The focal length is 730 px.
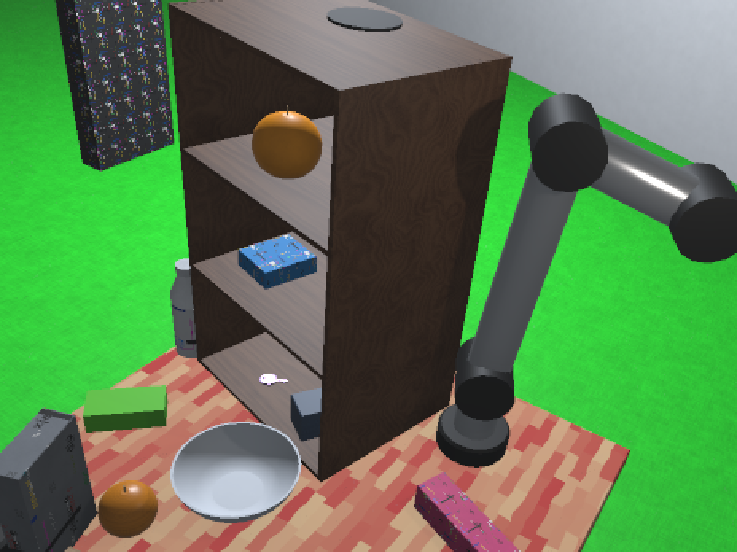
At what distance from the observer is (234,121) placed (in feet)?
3.244

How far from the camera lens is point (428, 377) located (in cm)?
102.5

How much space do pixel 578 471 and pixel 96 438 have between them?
0.663m

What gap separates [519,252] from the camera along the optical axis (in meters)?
0.836

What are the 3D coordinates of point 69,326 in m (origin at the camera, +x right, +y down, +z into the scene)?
(-0.912, 0.159, 2.324)

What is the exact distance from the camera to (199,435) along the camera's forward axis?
3.151 ft

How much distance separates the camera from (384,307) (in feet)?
2.878

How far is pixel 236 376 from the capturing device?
1120mm

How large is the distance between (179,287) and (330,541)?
1.432ft

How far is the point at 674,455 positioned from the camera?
2.013 meters

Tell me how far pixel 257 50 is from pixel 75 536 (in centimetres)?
58.5

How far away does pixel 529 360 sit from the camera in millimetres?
2334

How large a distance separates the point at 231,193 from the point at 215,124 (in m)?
0.104

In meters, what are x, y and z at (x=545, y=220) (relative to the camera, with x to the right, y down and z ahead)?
(0.197, -0.062, 0.806)

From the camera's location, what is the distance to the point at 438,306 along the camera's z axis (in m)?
0.955

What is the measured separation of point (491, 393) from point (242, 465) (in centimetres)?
34.1

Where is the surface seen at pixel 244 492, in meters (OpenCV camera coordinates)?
(-0.157, 0.277, 0.940)
